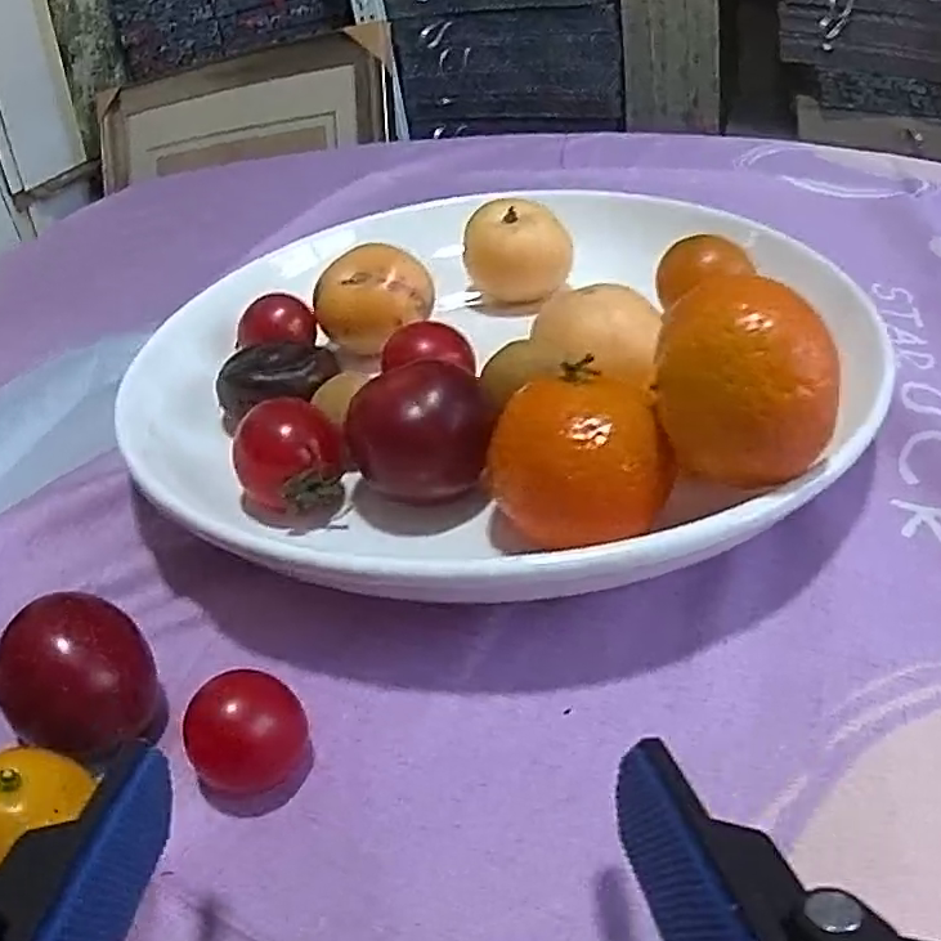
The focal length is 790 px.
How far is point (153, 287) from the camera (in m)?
0.45
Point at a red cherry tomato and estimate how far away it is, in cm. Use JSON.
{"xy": [246, 731], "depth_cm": 15.8}
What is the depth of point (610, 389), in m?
0.18
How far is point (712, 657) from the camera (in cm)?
17.5
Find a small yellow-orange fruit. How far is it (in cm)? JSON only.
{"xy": [12, 809], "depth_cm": 13.7}
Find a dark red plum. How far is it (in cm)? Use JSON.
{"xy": [76, 673], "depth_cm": 16.8}
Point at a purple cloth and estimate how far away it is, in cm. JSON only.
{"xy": [533, 866], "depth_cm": 14.7}
